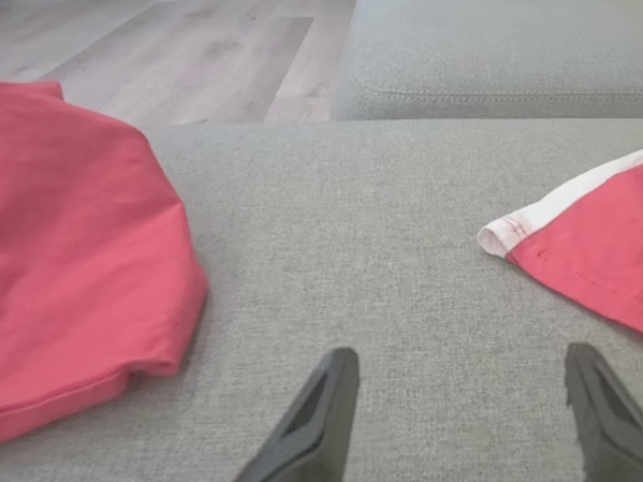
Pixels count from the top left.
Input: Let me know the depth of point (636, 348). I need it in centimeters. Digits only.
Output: 18
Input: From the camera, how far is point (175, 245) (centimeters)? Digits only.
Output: 24
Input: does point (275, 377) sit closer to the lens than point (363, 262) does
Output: yes
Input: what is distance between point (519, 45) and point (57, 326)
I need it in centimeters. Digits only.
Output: 57
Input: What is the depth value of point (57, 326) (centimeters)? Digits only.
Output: 22
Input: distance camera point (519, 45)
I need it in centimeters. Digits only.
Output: 61
